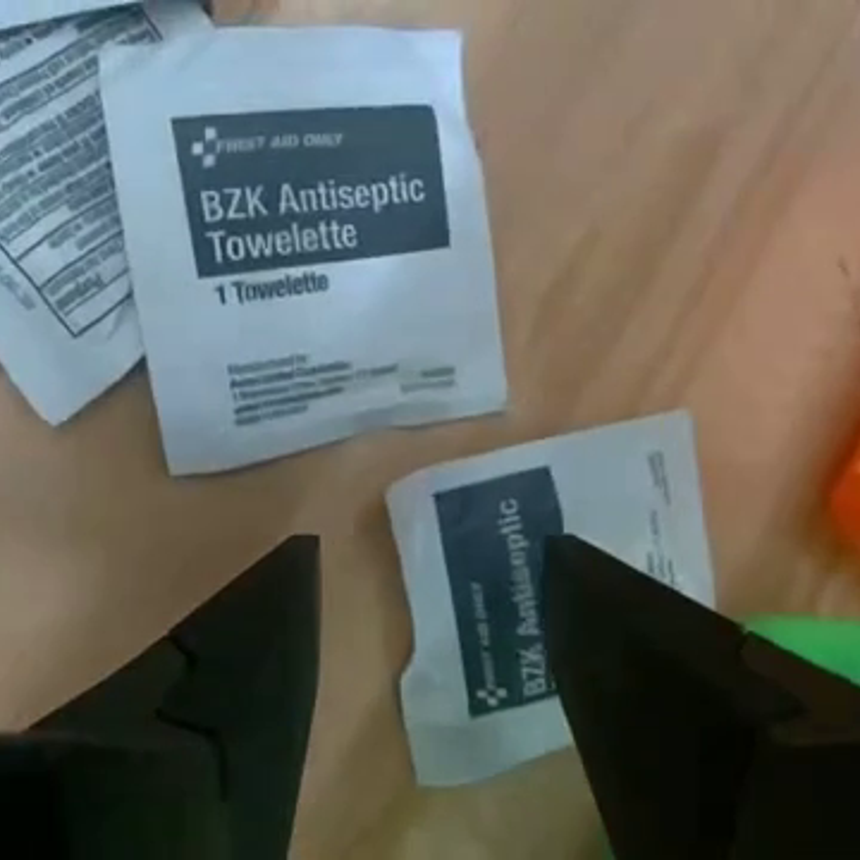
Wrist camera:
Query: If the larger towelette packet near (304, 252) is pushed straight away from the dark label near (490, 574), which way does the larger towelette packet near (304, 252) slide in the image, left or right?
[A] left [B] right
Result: [A]
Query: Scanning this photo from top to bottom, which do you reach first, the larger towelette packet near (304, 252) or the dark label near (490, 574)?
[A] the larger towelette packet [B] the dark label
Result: [A]
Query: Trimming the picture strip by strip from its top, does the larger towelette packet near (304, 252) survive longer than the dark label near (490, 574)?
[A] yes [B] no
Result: [B]
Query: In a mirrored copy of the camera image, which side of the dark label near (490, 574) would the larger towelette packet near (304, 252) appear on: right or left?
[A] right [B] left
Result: [A]
